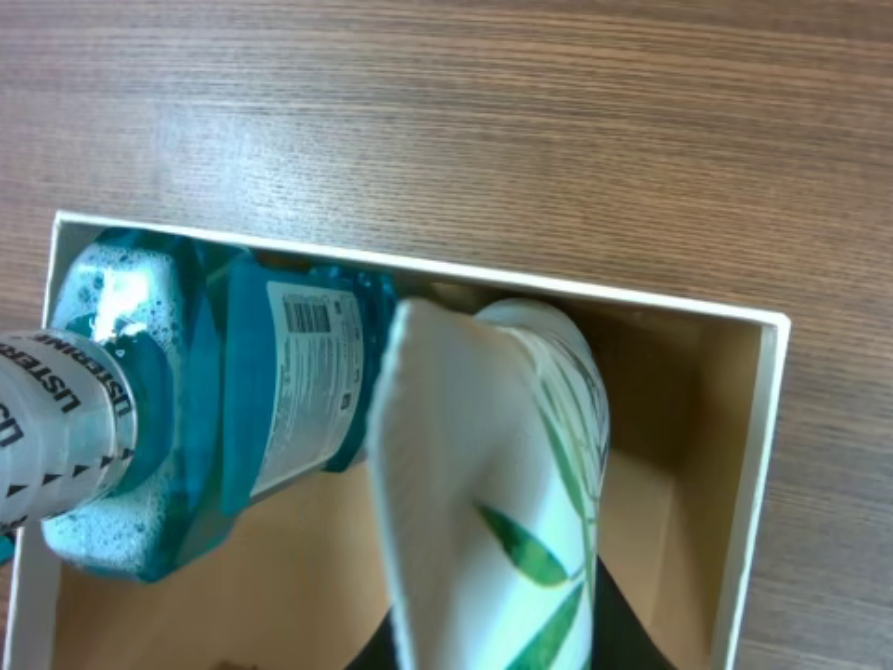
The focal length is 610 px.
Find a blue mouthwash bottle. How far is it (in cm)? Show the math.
Position in the image: (207, 347)
Opposite edges: (126, 575), (179, 237)
Size in pixels = √((179 − 126)² + (575 − 237)²) = 342 px
Physical size ≈ 7.0 cm
Depth = focal length × physical size ÷ size in pixels = 610 × 7.0 ÷ 342 = 12.5 cm
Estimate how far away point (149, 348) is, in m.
0.114
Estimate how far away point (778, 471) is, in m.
0.233
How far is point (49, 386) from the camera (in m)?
0.096
